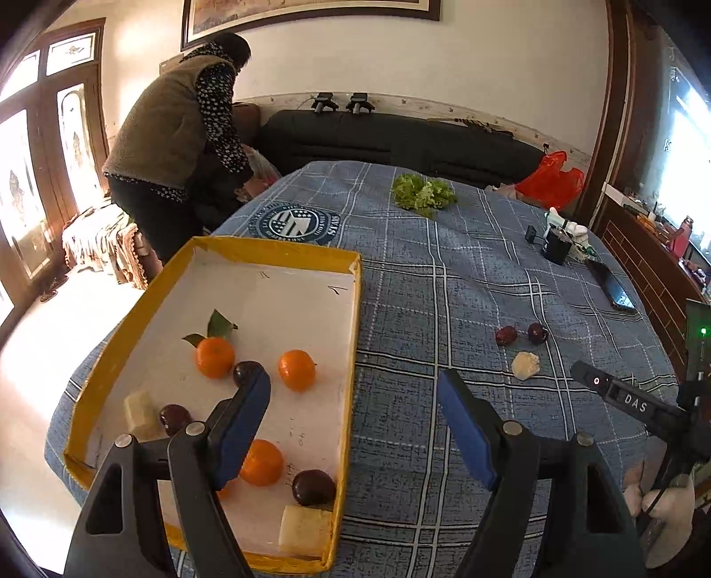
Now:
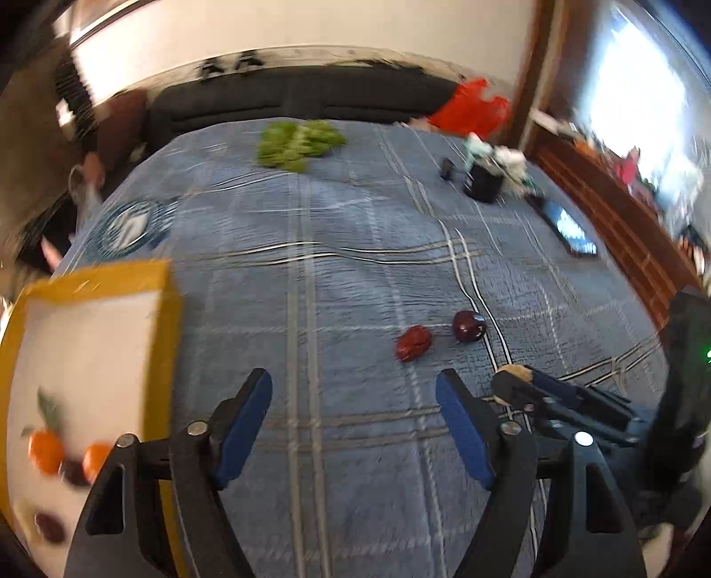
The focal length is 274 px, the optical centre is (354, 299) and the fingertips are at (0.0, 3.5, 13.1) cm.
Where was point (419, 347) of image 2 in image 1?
[510, 339]
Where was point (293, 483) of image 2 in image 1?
[434, 397]
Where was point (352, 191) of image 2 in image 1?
[468, 240]
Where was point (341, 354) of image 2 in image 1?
[464, 334]
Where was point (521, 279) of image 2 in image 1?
[573, 314]
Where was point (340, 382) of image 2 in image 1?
[464, 348]
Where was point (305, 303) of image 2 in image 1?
[443, 302]
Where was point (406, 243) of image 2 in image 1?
[503, 280]
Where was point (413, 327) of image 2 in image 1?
[507, 326]
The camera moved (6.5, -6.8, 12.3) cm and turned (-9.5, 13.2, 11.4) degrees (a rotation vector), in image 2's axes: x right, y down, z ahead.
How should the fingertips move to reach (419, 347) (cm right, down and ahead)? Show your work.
Match in image 1: (510, 339)
Lens distortion: significant, but it mostly cancels in the depth
Without the rotation = (510, 339) rotated by (9.5, -13.2, -11.4) degrees = (435, 269)
Disparity in y = 269 - 347 = -78 px
Pixels from centre = 269 - 299 = -30 px
Depth = (focal length · move down - pixels from centre · move ahead) / disparity = (274 · (-6.8) - (-30) · 12.3) / (-78) = (-1863.2 - (-369)) / (-78) = -1494.2 / (-78) = 19.2 cm
Right of the camera ≈ 4.7 cm
Down from the camera ≈ 3.5 cm
From the fingertips = (right, down, depth) - fingertips = (4.7, 3.5, 19.2) - (0.0, 3.5, 13.1) = (4.7, 0.0, 6.1) cm
Between the fingers? no
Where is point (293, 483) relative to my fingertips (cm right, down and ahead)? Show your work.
Match in image 1: (434, 397)
Lens distortion: too large to triangulate
Depth ≈ 13.1 cm
Right of the camera ≈ -3.5 cm
Down from the camera ≈ 10.8 cm
From the fingertips = (right, down, depth) - fingertips = (-3.5, 10.8, 13.1) - (0.0, 3.5, 13.1) = (-3.5, 7.3, 0.0) cm
Between the fingers? no
